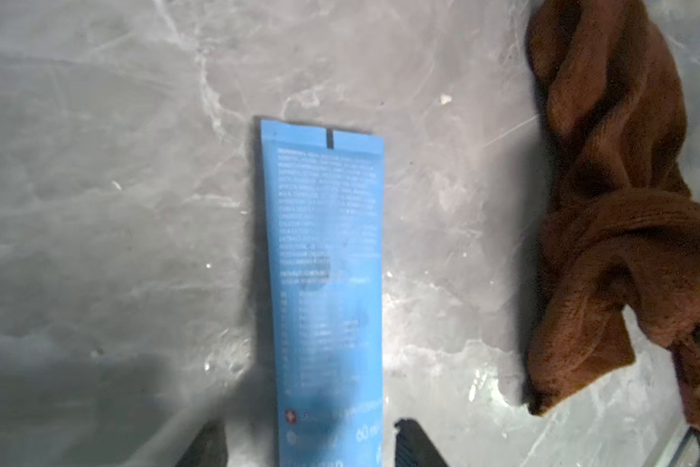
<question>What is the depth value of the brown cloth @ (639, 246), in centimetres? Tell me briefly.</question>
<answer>Somewhere near 14.6 cm.</answer>
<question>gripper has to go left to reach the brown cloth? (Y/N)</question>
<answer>N</answer>
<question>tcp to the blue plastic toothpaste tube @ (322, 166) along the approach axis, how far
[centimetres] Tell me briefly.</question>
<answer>Roughly 5.0 cm ahead of the tips.</answer>
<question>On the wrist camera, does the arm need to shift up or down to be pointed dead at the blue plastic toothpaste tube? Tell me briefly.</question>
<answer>Up, in the image.</answer>
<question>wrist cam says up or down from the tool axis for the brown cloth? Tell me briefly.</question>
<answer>It's up.</answer>
